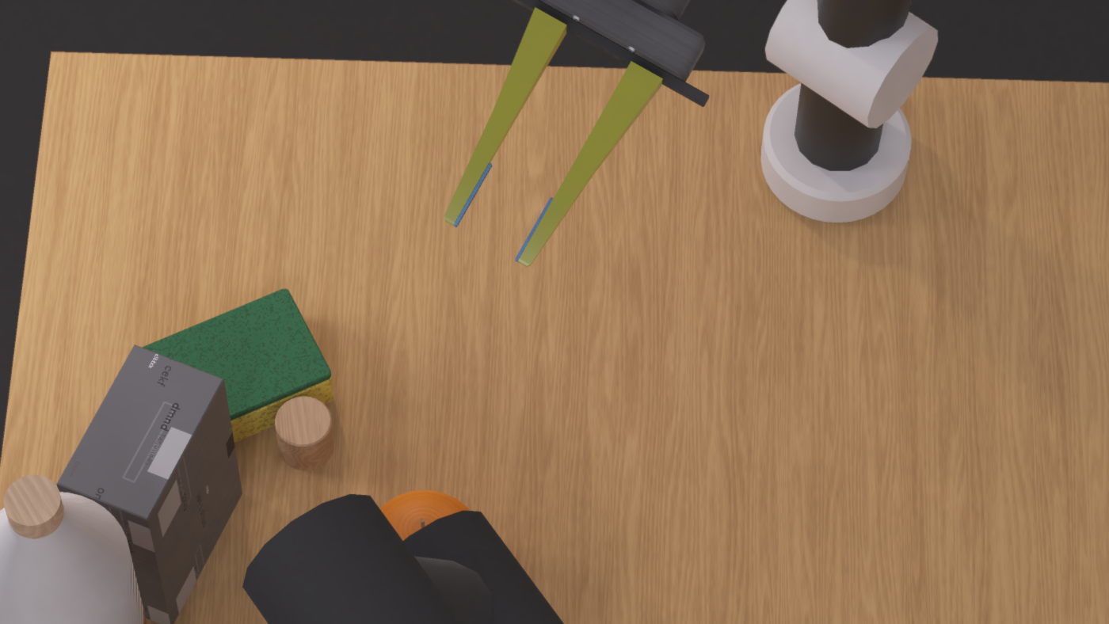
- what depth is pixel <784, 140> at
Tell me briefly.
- It's roughly 7.3 ft from the lens.
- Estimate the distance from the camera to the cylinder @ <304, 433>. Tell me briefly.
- Roughly 7.0 ft from the viewpoint.
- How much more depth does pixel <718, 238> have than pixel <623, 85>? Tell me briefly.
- by 1.4 ft
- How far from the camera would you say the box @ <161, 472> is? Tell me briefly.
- Roughly 6.5 ft.
